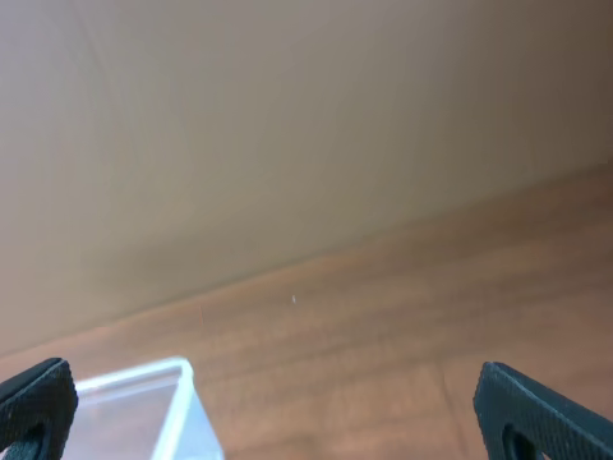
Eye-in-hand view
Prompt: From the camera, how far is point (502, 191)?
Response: 0.63 metres

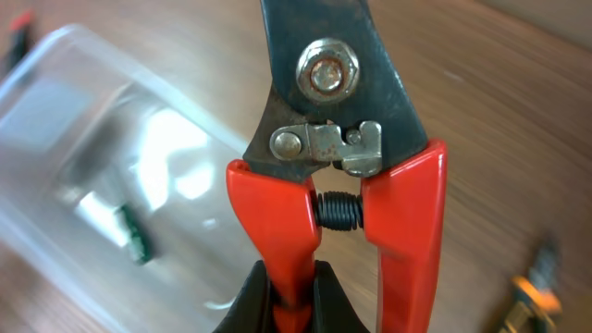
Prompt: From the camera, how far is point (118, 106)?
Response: 0.38 metres

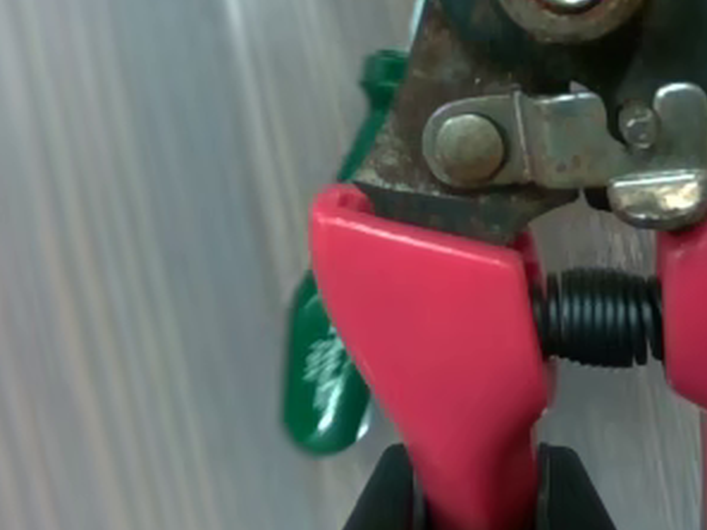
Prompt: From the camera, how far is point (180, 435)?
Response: 0.18 metres

